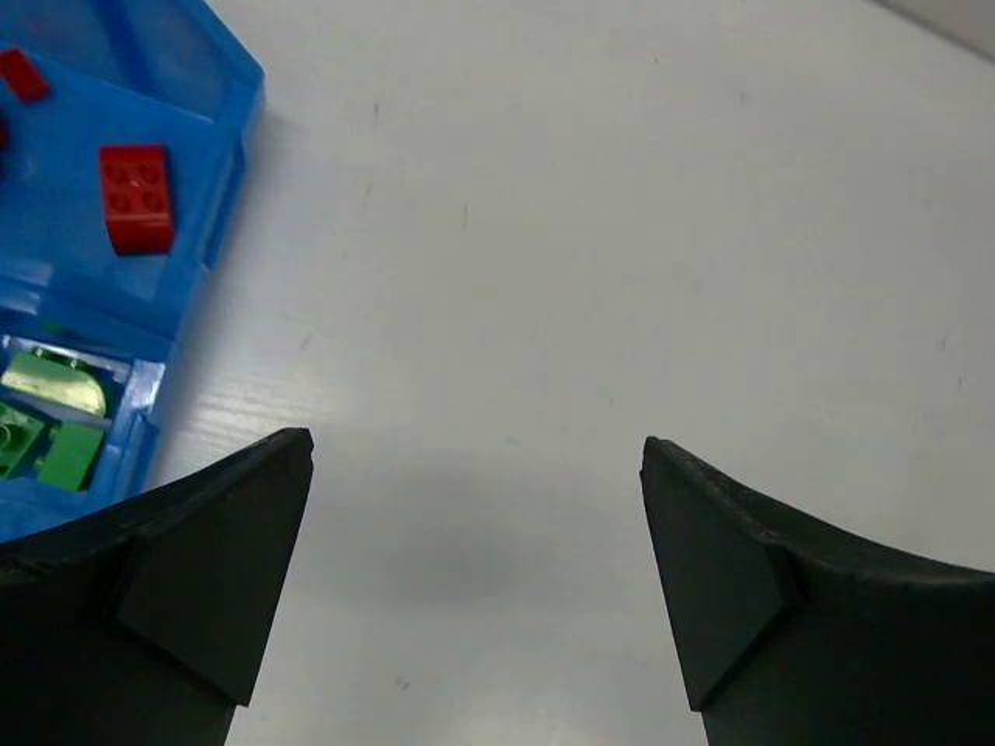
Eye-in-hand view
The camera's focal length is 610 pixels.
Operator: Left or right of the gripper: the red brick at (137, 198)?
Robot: left
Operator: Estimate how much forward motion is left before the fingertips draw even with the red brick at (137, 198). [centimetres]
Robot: roughly 19.8 cm
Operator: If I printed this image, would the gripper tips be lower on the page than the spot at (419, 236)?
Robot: yes
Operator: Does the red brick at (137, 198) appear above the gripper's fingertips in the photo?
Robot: yes
